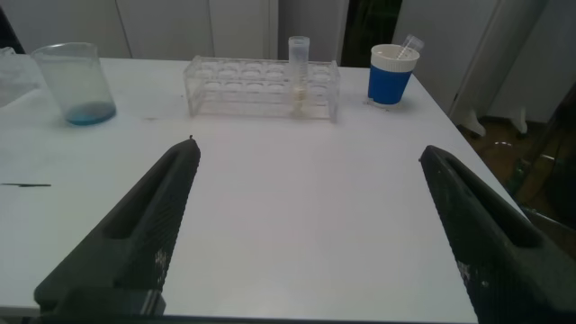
**How wide must the gripper open to fit around the blue-and-white paper cup?**
About 6.4 centimetres

**Camera distance of the blue-and-white paper cup?**
About 47.2 centimetres

**Longest side of the blue-and-white paper cup — how long?**
About 10.2 centimetres

